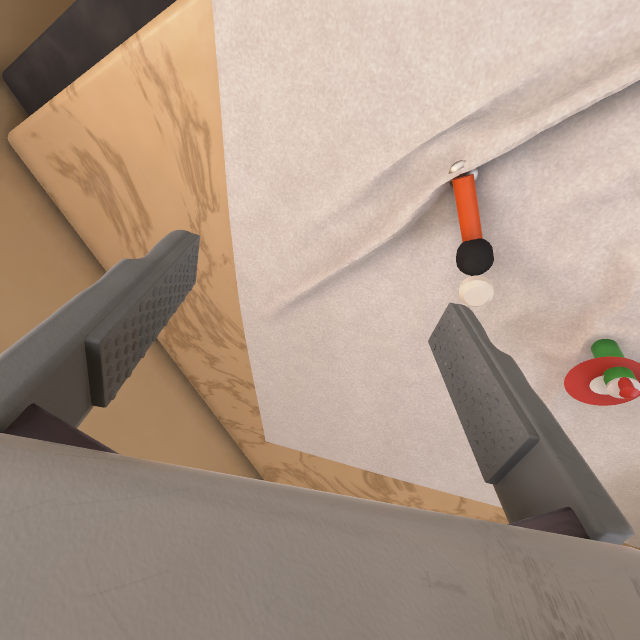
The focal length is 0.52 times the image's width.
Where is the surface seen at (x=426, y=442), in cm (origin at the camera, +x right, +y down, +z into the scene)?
(19.9, 22.9, 64.5)

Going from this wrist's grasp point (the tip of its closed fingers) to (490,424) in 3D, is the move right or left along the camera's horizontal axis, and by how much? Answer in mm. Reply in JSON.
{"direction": "right", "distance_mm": 49}

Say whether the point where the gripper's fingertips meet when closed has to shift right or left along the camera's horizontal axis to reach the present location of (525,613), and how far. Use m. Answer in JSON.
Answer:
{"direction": "right", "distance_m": 0.023}

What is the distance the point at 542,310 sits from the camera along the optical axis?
1.387ft

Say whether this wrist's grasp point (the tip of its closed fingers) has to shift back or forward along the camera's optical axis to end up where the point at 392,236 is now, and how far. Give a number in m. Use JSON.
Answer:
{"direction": "forward", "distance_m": 0.259}

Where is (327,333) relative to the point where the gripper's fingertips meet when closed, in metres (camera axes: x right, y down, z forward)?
(0.011, 0.033, 0.414)

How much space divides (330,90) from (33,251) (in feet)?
1.724

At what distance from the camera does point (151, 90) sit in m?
0.416

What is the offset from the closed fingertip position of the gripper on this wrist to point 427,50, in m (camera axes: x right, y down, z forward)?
(0.096, -0.234, 0.168)

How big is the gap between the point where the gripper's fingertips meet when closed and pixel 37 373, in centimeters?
10.1

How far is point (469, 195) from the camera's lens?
33.9 centimetres

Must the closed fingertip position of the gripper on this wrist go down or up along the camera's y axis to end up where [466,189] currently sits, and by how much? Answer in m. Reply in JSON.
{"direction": "up", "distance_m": 0.116}

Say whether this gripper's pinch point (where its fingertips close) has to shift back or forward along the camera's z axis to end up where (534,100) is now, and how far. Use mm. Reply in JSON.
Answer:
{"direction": "forward", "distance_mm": 164}

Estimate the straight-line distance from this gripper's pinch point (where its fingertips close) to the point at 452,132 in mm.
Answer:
289

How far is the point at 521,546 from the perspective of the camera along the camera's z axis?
4.8cm

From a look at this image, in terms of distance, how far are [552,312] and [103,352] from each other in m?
0.479

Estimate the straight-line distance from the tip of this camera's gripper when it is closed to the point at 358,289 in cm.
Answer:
35.1

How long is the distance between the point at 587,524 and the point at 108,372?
0.111 metres

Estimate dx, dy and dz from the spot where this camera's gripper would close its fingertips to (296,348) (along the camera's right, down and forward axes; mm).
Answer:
(-43, 61, 459)

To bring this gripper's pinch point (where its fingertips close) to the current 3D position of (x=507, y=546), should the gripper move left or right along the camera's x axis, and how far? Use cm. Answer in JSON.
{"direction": "right", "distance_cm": 2.4}
